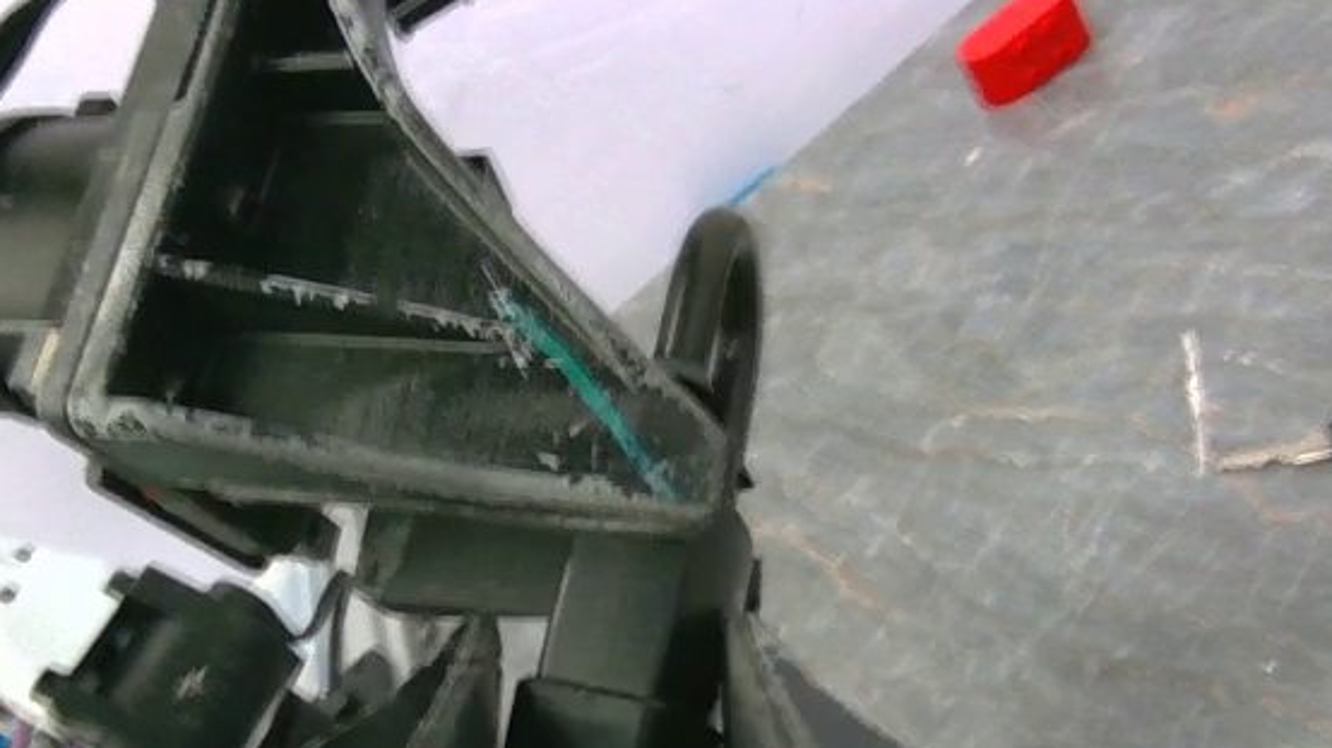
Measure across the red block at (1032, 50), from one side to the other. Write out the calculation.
True span: about 4.4 cm
Opposite edges: (1001, 8), (1051, 75)
Span in pixels = sqrt((1051 - 1001)^2 + (75 - 8)^2) = 84 px
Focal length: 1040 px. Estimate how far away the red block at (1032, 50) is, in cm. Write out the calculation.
Distance = focal length * true span / span in pixels = 1040 * 4.4 / 84 = 54.5 cm
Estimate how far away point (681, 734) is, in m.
0.133
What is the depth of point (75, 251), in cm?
14.0
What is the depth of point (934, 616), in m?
0.364
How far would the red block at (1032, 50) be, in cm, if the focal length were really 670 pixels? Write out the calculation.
Distance = focal length * true span / span in pixels = 670 * 4.4 / 84 = 35.1 cm
